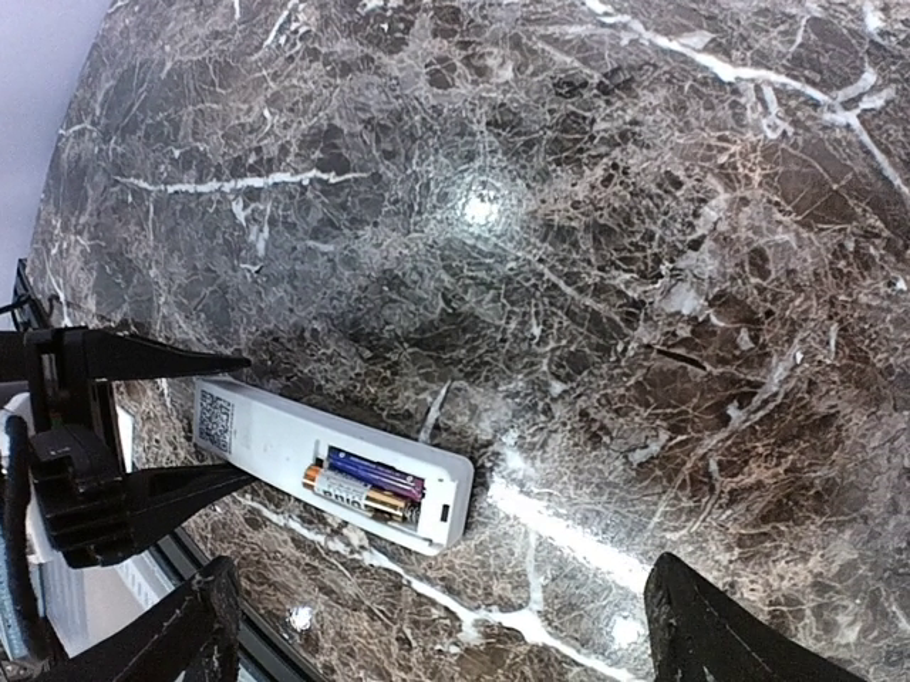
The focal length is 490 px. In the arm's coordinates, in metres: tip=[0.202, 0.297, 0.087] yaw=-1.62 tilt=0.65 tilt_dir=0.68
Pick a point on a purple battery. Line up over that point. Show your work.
Purple battery: at (384, 476)
Where the gripper would land: (546, 494)
Offset right in the picture ~ -0.055 m
Offset up in the picture ~ 0.005 m
Picture right, in the arm's axes = (cos(yaw), sin(yaw)) = (cos(-1.62), sin(-1.62)) = (-0.049, -0.999)
Picture up, in the arm's axes = (-sin(yaw), cos(yaw)) = (0.999, -0.049)
Move = offset right * picture right + offset up * picture up = -0.055 * (-0.049, -0.999) + 0.005 * (0.999, -0.049) = (0.008, 0.055) m
New position = tip + move = (0.202, 0.297) + (0.008, 0.055) = (0.210, 0.352) m
Length of the move = sqrt(0.008**2 + 0.055**2) = 0.056 m
Lined up already (within 0.02 m)? 0.056 >= 0.02, so no
